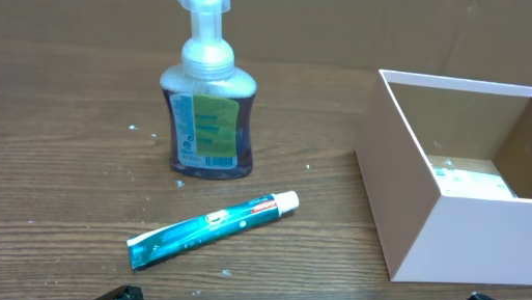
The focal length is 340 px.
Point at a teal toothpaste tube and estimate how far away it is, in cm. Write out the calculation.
Pixel: (182, 237)
Endpoints: (130, 255), (298, 199)
Apparent size = √((298 - 130)² + (255 - 199)²) = 177 px
True size ≈ 14.6 cm
Distance from the camera = focal length × true size / apparent size = 340 × 14.6 / 177 = 28.0 cm
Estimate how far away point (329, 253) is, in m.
0.294
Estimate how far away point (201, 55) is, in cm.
26.4
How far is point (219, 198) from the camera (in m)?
0.325
